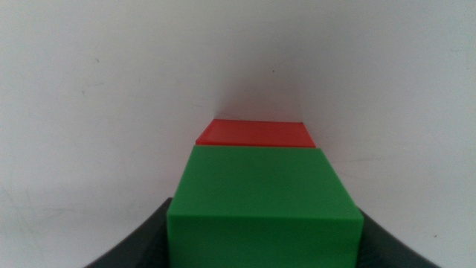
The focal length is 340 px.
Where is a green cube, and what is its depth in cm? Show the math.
Location: (263, 213)
Edges: (169, 206), (356, 206)
Size in pixels = 356 - 169 = 187 px
Physical size: about 5.3 cm
Distance from the camera = focal length * physical size / size in pixels = 340 * 5.3 / 187 = 9.6 cm
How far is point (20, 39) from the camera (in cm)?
17.5
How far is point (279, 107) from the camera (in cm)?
17.4
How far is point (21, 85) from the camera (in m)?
0.180
